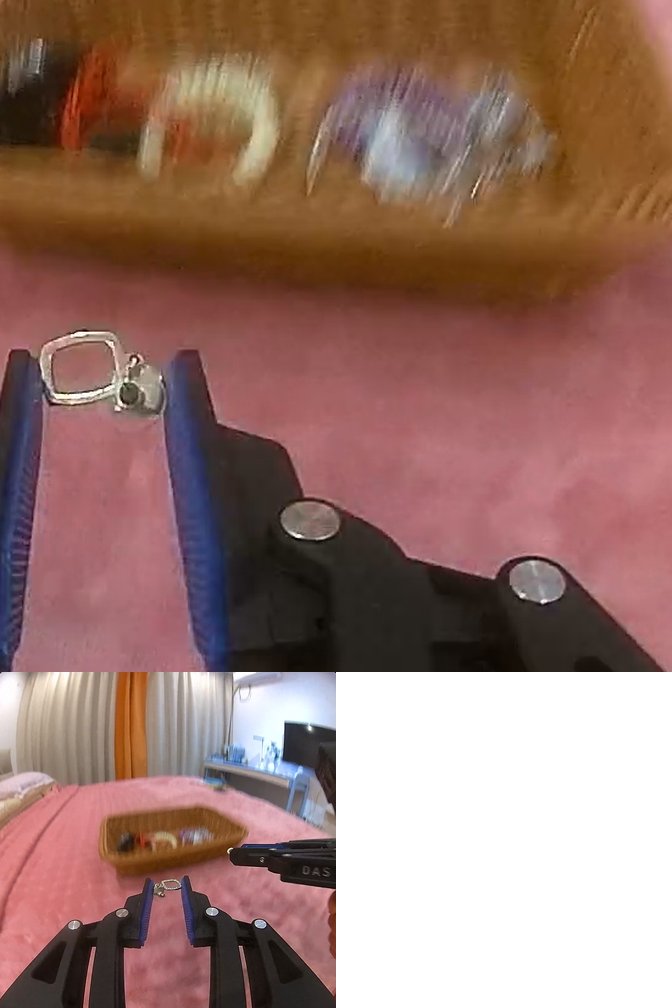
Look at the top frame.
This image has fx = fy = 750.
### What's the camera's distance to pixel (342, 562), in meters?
Around 0.082 meters.

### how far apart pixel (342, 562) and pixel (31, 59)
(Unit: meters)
Looks like 0.255 meters.

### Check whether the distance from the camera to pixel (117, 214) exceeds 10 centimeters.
yes

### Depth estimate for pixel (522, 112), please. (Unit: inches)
Roughly 11.3 inches from the viewpoint.

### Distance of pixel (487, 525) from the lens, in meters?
Around 0.208 meters.

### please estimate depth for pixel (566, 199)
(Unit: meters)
Roughly 0.272 meters from the viewpoint.

